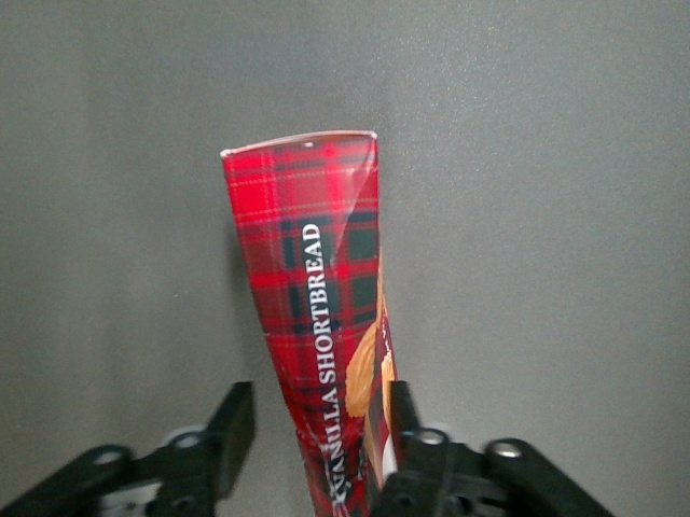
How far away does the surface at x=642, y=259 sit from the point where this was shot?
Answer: 22.1 cm
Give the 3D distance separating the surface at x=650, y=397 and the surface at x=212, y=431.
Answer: 23.5 cm
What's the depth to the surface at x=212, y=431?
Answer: 12.1 cm
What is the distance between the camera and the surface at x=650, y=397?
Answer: 23.0 cm
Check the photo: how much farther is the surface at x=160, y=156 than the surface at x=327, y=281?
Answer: 10.2 cm
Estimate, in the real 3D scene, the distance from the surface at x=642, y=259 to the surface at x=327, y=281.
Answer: 20.0 cm
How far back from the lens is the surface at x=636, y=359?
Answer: 22.7 cm
